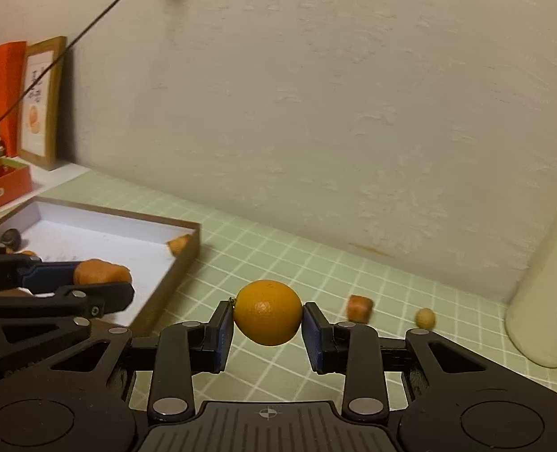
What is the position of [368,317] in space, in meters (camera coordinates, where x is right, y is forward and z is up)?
(0.105, 0.371, -0.107)

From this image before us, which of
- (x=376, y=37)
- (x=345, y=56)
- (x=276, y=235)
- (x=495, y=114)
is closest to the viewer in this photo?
(x=495, y=114)

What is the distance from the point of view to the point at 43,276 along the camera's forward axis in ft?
0.511

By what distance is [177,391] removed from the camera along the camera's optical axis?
2.44 inches

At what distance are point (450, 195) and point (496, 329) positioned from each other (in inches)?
8.04

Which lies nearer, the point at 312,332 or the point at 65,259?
the point at 312,332

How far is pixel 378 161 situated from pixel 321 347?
41.3 centimetres

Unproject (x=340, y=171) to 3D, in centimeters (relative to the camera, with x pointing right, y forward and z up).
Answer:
(9.5, 49.9, 8.3)

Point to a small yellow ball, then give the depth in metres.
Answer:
[425, 317], 0.368 metres

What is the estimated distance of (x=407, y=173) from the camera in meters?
0.455

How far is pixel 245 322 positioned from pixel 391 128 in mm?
394

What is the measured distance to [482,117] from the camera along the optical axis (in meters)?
0.375

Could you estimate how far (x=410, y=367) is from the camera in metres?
0.081

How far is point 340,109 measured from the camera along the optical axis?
18.18 inches

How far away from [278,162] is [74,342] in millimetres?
463

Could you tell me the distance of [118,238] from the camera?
47.6cm

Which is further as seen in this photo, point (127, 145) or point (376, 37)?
point (127, 145)

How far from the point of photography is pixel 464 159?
0.409m
